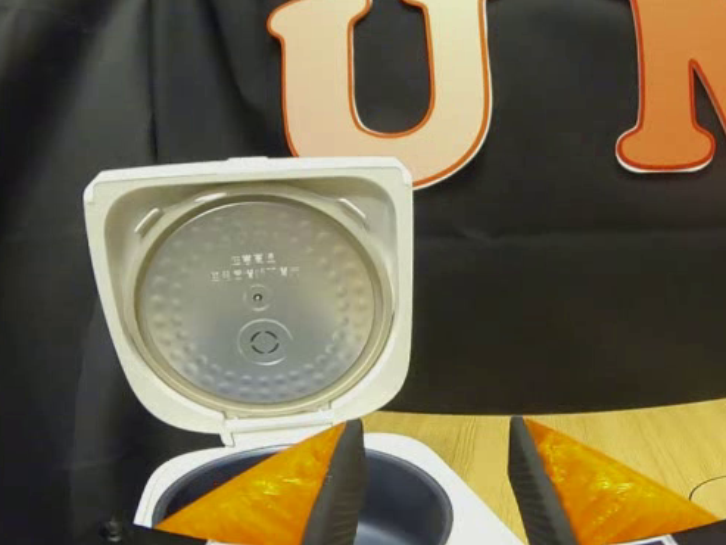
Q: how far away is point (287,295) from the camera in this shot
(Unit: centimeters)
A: 35.4
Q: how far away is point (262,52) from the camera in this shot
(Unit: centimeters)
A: 63.2
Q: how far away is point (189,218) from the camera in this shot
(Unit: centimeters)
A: 31.2
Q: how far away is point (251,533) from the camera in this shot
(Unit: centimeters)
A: 9.0
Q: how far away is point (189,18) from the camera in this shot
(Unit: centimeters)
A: 69.6
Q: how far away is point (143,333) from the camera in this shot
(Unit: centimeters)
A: 33.3
